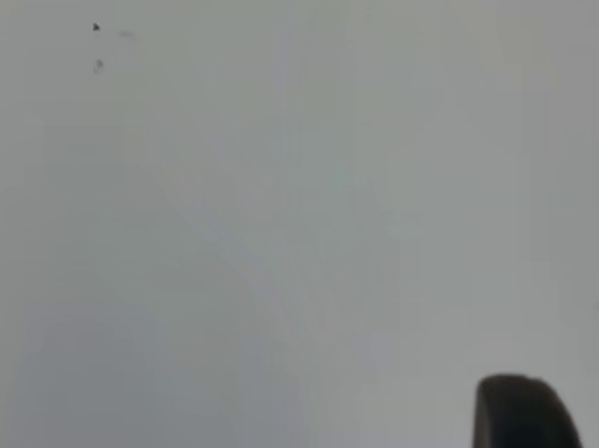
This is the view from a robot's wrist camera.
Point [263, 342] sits forty-eight centimetres from the camera.
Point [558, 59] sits fifty-four centimetres from the camera.
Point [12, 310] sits forty-nine centimetres from the camera.
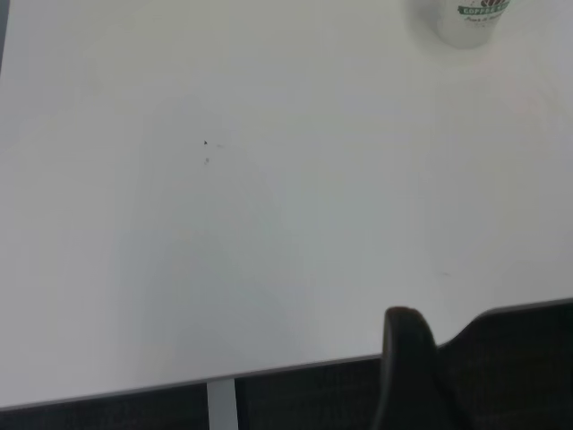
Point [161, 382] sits forty-five centimetres from the camera.
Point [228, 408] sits one hundred twenty-two centimetres from the camera.
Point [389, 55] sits sixty centimetres from the camera.
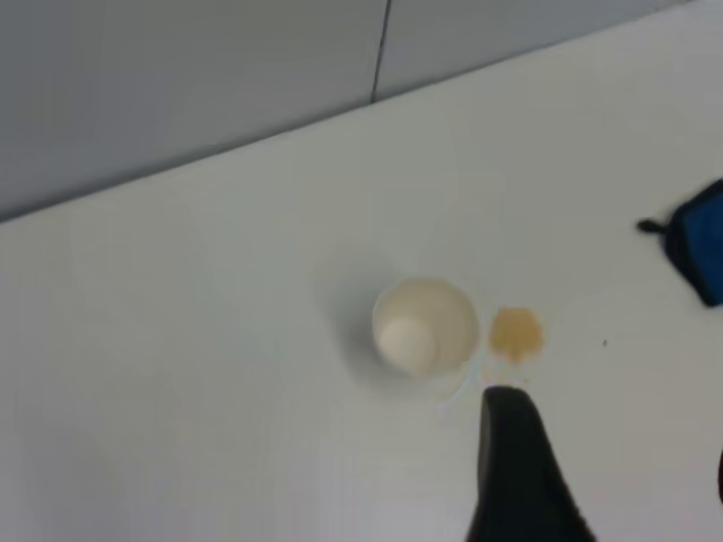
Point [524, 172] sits seventy-six centimetres from the camera.
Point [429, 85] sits eighty centimetres from the camera.
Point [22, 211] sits seventy centimetres from the camera.
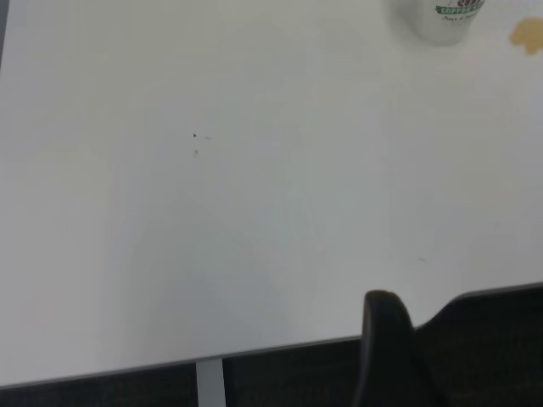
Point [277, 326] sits forty-six centimetres from the camera.
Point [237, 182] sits fifty-three centimetres from the camera.
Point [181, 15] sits sixty-three centimetres from the camera.
